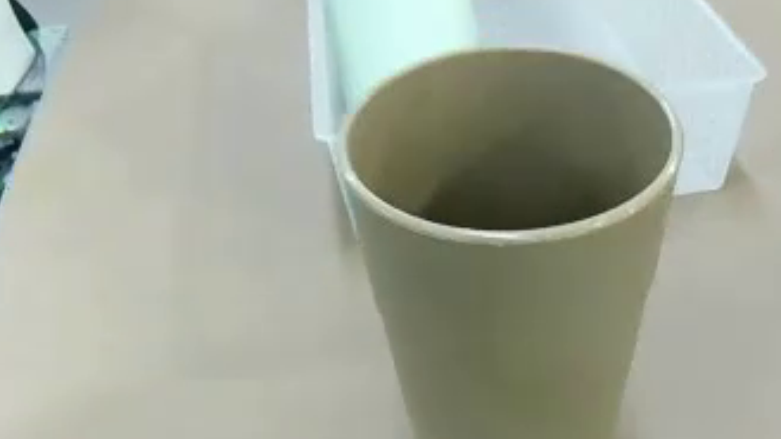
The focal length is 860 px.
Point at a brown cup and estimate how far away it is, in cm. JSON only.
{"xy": [504, 300], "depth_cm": 19.7}
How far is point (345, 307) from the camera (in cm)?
39.2
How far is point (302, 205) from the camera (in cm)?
45.0
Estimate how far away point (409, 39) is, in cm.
40.7
